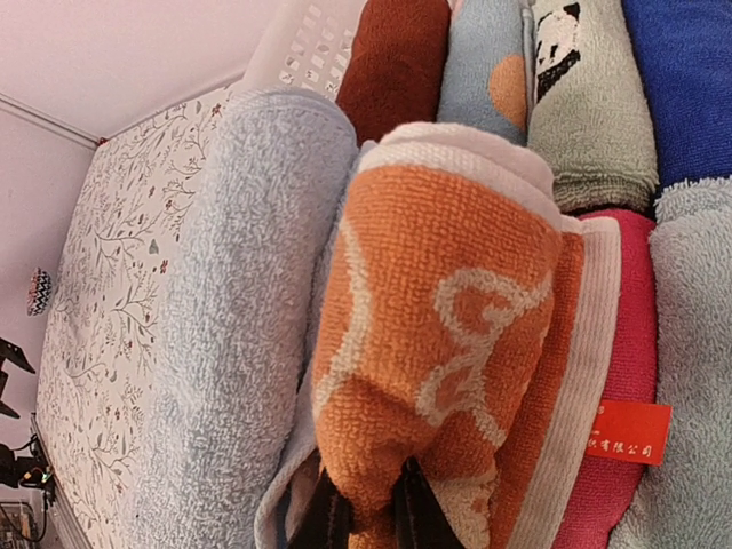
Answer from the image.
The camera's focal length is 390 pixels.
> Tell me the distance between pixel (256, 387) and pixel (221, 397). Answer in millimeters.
11mm
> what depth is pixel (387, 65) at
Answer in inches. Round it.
7in
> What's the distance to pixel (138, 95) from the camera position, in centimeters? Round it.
52cm
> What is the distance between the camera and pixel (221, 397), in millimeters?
102mm
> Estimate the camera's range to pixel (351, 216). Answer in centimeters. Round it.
8cm
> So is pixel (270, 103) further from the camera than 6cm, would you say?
yep
